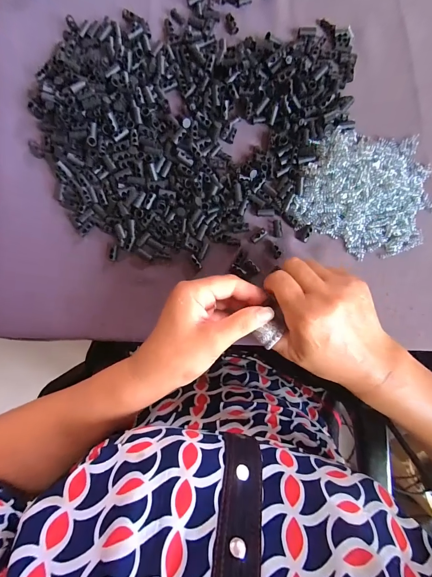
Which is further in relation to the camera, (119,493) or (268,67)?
(268,67)

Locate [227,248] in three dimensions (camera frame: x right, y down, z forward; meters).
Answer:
(0.013, -0.044, 0.322)

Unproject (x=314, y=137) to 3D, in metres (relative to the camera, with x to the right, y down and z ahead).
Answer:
(0.103, -0.158, 0.307)

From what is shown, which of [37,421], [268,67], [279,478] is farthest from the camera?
[268,67]

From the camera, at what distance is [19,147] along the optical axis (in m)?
0.33

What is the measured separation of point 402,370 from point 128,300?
278 millimetres

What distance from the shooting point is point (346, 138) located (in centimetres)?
30.3

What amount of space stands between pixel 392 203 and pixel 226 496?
30.8 cm

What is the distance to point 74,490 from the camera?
0.649ft

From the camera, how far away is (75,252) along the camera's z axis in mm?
330

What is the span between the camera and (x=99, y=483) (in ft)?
0.67

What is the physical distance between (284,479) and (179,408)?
0.416 ft

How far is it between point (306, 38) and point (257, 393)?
15.49 inches

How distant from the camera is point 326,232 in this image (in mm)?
315

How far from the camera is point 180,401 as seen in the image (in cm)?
31.8

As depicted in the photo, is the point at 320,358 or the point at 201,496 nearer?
the point at 201,496

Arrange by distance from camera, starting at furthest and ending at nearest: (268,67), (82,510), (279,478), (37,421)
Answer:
(268,67) → (37,421) → (279,478) → (82,510)

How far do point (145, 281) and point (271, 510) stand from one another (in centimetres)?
23.7

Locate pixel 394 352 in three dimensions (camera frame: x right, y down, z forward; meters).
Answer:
(0.151, 0.054, 0.249)

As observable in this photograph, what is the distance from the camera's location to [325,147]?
1.008 ft

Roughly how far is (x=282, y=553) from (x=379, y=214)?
301 millimetres

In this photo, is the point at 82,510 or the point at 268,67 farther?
the point at 268,67

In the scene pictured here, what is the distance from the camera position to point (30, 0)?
338 millimetres
